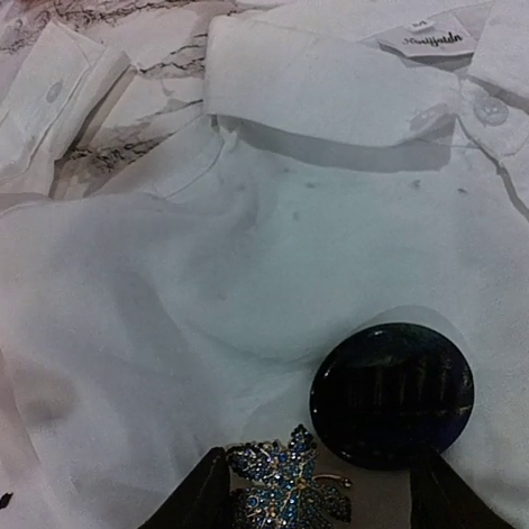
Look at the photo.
### Trimming the image from the top edge downward, which of the brooch or the round dark blue disc stays visible longer?
the brooch

### Which way, right or left in the camera's view, would the brooch move if kicked on the side turned away from the round dark blue disc?
right

### In a per-half count of items, which half's total, left or right, does the round dark blue disc add to?
right

